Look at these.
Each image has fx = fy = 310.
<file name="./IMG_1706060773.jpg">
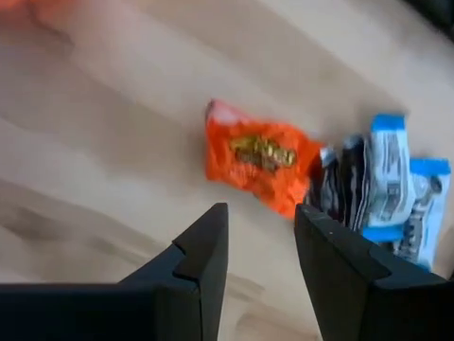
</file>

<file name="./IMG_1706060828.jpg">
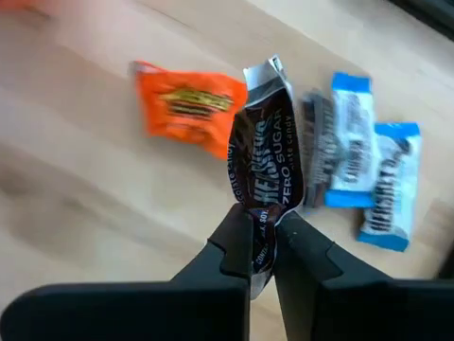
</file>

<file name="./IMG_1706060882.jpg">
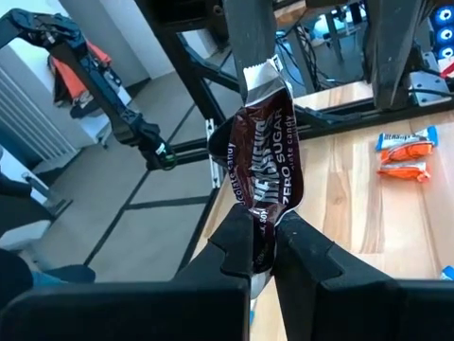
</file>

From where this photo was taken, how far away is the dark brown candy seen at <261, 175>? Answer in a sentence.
Measured from the camera, the dark brown candy seen at <261, 175> is 9.5 cm away.

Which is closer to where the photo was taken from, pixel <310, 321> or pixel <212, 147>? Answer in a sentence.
From the camera's viewpoint, the closer of pixel <310, 321> and pixel <212, 147> is pixel <310, 321>.

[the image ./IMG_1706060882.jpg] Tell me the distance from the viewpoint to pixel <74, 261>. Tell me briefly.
The range from the camera to pixel <74, 261> is 231.2 cm.

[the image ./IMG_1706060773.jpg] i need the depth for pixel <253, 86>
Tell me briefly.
The z-distance from the camera to pixel <253, 86> is 19.1 cm.

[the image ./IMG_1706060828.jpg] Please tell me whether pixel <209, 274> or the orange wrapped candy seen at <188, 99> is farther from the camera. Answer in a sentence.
Between pixel <209, 274> and the orange wrapped candy seen at <188, 99>, the one lying at greater depth is the orange wrapped candy seen at <188, 99>.

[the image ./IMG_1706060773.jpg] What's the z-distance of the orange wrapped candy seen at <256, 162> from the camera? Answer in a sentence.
From the lens, the orange wrapped candy seen at <256, 162> is about 18.5 cm away.

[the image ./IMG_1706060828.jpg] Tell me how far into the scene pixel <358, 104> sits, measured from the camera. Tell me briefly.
Along the camera's viewing axis, pixel <358, 104> is 20.3 cm out.

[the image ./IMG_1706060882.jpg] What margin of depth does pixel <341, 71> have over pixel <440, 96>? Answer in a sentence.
How much farther pixel <341, 71> is than pixel <440, 96> from the camera: 172.9 cm.

